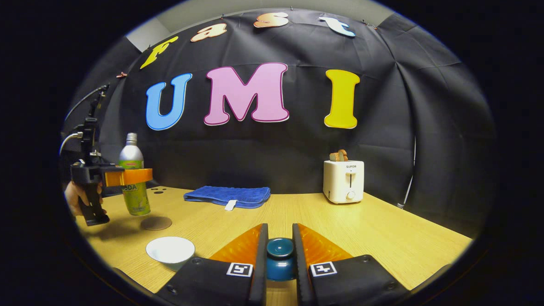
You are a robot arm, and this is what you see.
Point [254, 209] is at a depth of 50 cm.
Between point [389, 244] and point [342, 206], the more distant from the lens is point [342, 206].
Given point [285, 269] and point [339, 79], the farther one from the lens is point [339, 79].
The camera is separated from point [266, 146] by 66 cm.
The camera is separated from point [403, 126] by 49 cm.
Straight-line distance, point [285, 269] to point [266, 146]: 60 cm.
